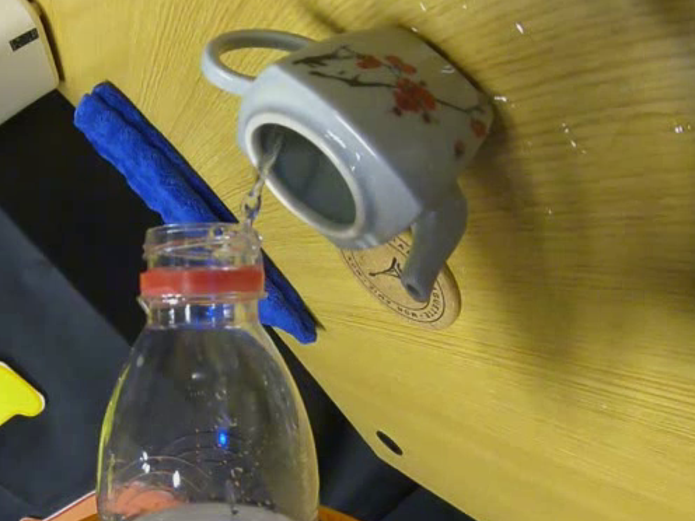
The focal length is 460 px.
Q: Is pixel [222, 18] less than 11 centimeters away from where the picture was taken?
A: nope
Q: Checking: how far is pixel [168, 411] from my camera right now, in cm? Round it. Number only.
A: 8
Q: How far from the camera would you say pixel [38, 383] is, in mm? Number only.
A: 457
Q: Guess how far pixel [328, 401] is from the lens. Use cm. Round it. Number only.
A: 68
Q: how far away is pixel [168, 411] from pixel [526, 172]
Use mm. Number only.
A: 155
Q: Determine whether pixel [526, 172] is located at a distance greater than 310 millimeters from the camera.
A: nope
